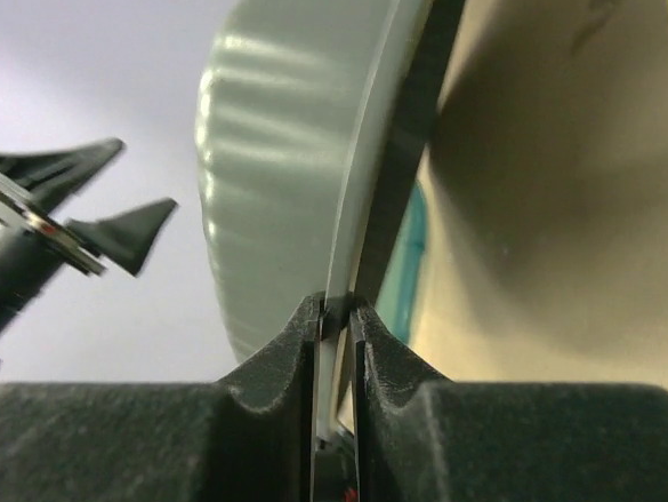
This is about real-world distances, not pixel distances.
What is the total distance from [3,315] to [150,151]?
0.441 metres

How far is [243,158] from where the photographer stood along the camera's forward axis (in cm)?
15.7

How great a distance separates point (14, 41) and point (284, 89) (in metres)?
0.756

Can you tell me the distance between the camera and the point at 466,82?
0.410 meters

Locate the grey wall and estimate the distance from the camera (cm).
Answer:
(138,93), 73.8 cm

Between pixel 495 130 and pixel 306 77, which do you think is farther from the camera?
pixel 495 130

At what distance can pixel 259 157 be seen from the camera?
6.05 inches

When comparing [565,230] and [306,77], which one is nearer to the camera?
[306,77]

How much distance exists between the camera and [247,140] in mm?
155

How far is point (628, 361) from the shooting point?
23.8cm

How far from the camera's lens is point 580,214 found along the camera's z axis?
0.913ft

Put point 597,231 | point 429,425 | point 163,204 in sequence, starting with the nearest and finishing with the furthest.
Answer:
point 429,425 → point 597,231 → point 163,204

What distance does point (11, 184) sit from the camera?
339 millimetres

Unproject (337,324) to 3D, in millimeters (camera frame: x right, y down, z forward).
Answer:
(1, 23, 140)

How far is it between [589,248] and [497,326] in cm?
9.5

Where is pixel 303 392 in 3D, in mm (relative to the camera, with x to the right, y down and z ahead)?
(-6, 27, 84)

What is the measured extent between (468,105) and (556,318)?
0.210 meters

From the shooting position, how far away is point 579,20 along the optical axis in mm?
294
